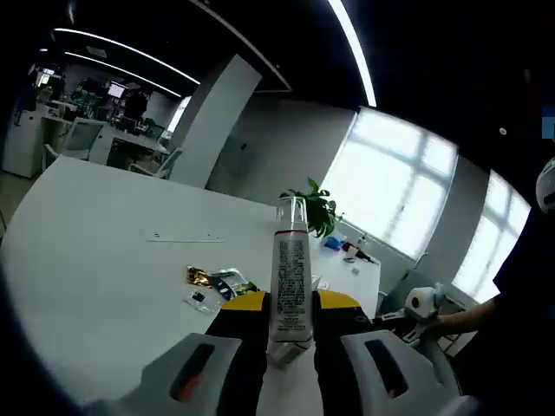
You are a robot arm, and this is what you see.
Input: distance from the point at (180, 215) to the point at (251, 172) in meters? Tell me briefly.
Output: Straight line: 2.82 m.
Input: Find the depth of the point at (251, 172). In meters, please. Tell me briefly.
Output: I'd say 3.36 m.
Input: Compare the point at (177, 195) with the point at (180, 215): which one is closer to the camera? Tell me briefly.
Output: Closer: the point at (180, 215)
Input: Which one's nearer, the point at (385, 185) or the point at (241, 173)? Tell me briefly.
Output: It's the point at (385, 185).
